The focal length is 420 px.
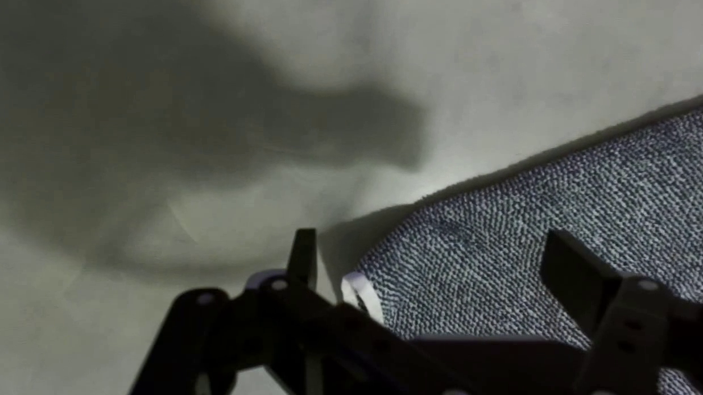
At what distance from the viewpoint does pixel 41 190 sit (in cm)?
22.7

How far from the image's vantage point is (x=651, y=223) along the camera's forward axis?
0.239 metres

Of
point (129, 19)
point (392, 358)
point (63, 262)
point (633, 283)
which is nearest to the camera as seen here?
point (392, 358)

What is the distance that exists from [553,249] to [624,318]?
0.060m

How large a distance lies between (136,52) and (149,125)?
0.037 metres

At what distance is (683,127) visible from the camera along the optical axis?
0.759 feet

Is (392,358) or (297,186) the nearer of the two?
(392,358)

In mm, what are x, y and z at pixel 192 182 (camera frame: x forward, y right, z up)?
(231, -88, 8)

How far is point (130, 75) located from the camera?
0.714ft

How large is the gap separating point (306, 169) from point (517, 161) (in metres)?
0.121

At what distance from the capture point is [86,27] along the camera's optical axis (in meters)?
0.212

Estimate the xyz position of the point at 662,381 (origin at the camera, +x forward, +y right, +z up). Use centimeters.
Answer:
(25.1, 18.8, -11.2)

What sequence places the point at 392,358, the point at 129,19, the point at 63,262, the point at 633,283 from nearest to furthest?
1. the point at 392,358
2. the point at 633,283
3. the point at 129,19
4. the point at 63,262

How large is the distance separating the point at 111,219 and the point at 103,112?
0.059m

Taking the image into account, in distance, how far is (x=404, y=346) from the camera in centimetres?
8.6

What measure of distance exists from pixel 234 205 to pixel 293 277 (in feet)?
0.410

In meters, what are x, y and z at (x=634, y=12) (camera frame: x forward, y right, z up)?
(0.228, 0.156, 0.102)

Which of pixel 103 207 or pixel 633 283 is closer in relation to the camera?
pixel 633 283

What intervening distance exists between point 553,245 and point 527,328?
0.116 m

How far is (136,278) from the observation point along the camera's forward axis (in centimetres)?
24.1

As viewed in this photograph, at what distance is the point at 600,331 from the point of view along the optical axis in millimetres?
90

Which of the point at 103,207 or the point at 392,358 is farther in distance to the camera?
the point at 103,207

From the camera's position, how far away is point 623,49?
0.232 meters
